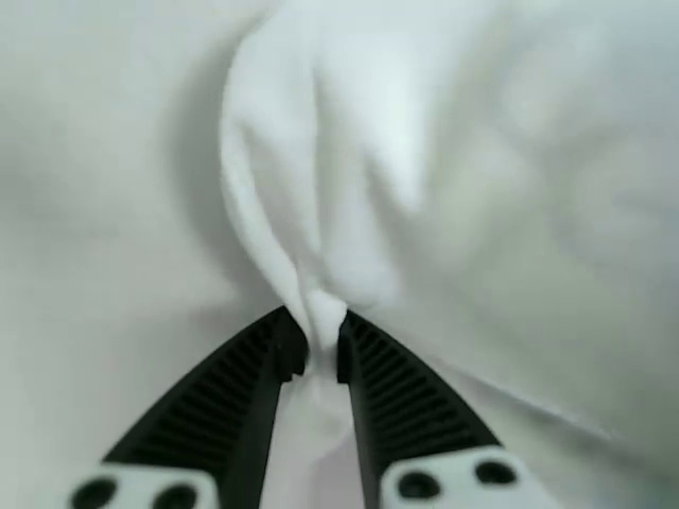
| less depth (the spot at (475, 19) vs the spot at (532, 317)) | spot at (475, 19) |
| the spot at (185, 246) depth (cm) | 13 |
| Euclidean the spot at (4, 217)–the spot at (532, 317) (cm) | 15 |
| which farther the spot at (143, 475) or the spot at (4, 217) | spot at (4, 217) |
| the spot at (482, 202) camera depth (cm) | 14 |
| the spot at (475, 19) ↔ the spot at (362, 30) distance (cm) | 3 |
